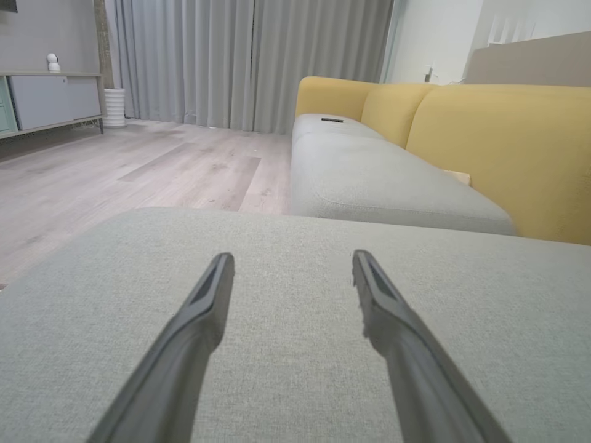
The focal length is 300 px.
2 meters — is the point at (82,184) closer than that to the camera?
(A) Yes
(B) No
A
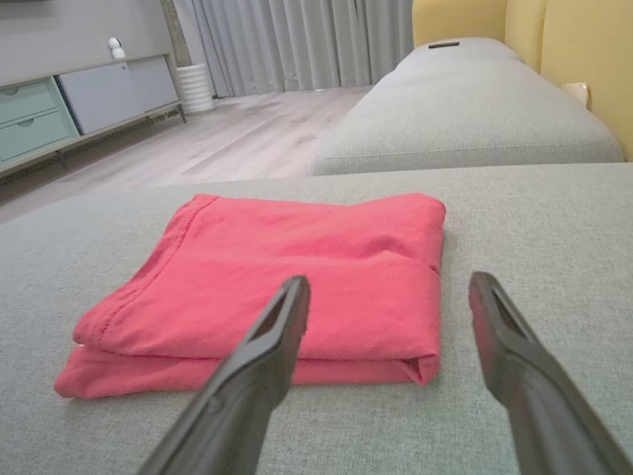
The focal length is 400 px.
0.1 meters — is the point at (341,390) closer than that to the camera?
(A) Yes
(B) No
B
